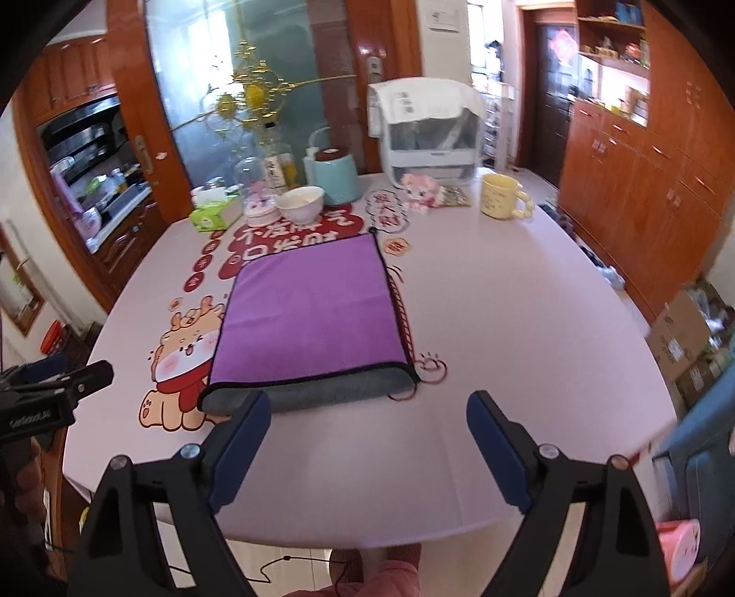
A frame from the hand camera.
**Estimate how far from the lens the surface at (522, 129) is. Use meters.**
Roughly 2.292 m.

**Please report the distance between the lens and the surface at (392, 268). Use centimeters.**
Roughly 47.9 cm.

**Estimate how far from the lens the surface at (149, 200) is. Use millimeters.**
Roughly 1383 mm.

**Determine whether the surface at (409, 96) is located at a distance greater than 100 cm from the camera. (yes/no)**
No.

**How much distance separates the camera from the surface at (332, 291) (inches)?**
Roughly 17.7 in.

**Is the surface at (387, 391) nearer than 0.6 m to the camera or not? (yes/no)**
Yes.

